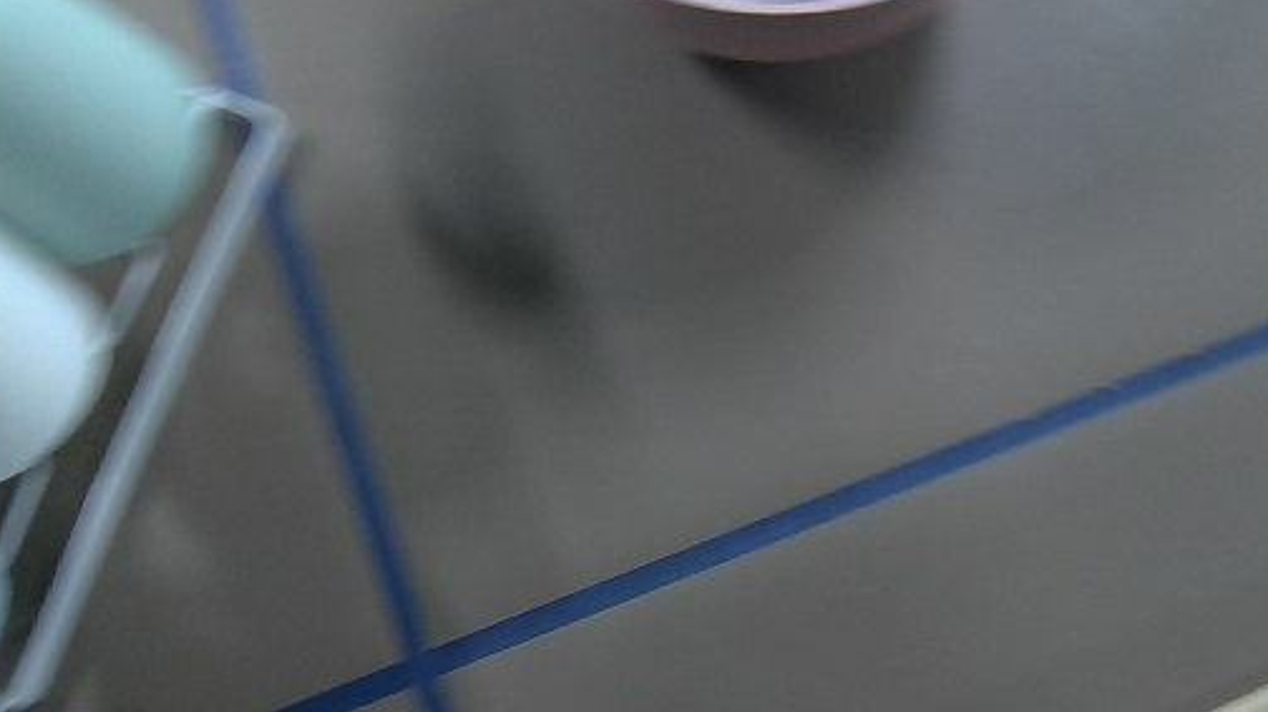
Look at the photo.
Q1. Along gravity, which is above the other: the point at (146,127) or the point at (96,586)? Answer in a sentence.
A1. The point at (146,127) is higher.

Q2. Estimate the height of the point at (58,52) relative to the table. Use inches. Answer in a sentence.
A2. It's 5.7 inches up.

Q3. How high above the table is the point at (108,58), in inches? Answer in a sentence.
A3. It's 5.2 inches up.

